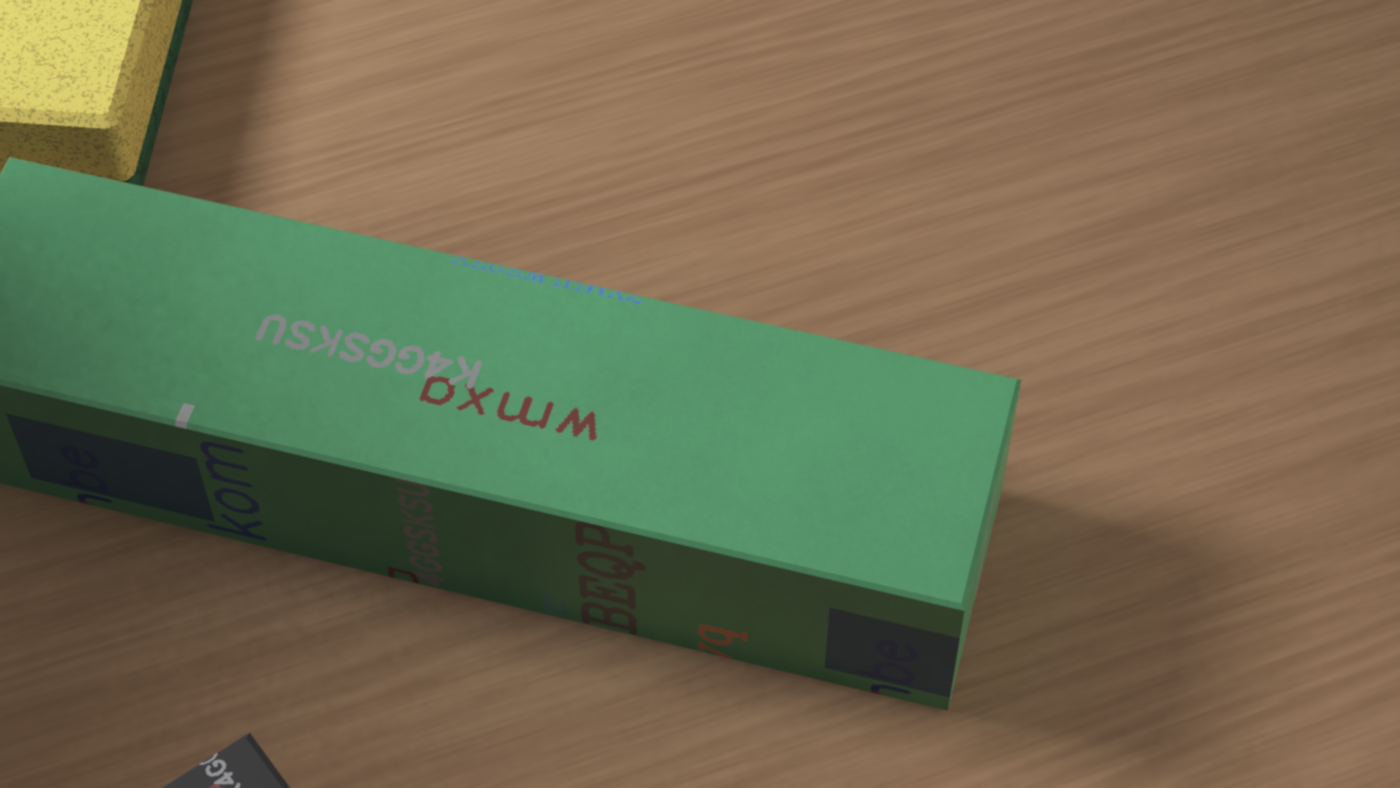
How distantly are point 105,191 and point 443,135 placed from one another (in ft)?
0.270

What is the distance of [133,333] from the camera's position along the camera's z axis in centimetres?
47.0

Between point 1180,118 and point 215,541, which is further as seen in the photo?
point 1180,118

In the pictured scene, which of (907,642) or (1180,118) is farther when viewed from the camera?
(1180,118)

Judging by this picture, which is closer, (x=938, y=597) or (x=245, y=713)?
(x=938, y=597)

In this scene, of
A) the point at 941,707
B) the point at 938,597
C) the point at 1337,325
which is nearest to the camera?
the point at 938,597

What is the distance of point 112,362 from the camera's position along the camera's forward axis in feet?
1.529

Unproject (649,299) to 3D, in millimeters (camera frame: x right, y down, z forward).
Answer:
(-9, -17, 474)

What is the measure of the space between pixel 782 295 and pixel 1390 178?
0.129 metres

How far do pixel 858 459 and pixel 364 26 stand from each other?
0.172 metres

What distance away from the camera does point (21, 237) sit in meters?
0.482

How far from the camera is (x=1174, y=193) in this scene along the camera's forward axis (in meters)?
0.536

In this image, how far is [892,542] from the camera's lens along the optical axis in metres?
0.445

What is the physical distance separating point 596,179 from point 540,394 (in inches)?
3.47

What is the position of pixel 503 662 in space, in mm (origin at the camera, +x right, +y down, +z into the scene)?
(-36, 49, 475)

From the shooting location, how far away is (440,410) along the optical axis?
460 millimetres

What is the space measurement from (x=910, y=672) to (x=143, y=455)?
143 mm

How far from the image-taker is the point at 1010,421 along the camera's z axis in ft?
1.508

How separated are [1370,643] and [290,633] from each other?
0.197 meters

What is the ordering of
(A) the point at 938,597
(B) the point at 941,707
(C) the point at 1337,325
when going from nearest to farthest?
(A) the point at 938,597 → (B) the point at 941,707 → (C) the point at 1337,325

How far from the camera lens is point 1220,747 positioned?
46.5cm

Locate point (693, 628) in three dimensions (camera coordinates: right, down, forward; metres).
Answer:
(-0.001, 0.042, 0.469)

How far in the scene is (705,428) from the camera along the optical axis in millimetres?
458
